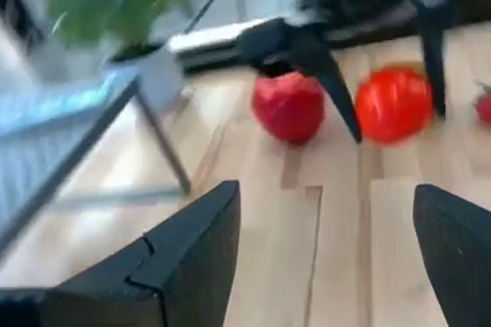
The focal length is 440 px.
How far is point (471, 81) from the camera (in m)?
0.476
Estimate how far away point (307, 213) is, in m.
0.380
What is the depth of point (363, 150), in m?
0.430
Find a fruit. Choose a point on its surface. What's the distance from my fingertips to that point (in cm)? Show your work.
Where the fingertips would meet: at (328, 200), depth ≈ 11.0 cm
Fruit: at (286, 94), depth ≈ 43.2 cm
Forward = object depth - fingertip depth = 43.2 - 11.0 = 32.2 cm
Right of the fingertips ≈ -1.2 cm
Down from the fingertips ≈ -4.9 cm
Total distance = √(forward² + right² + down²) = √(32.2² + (-1.2)² + (-4.9)²) = 32.6 cm
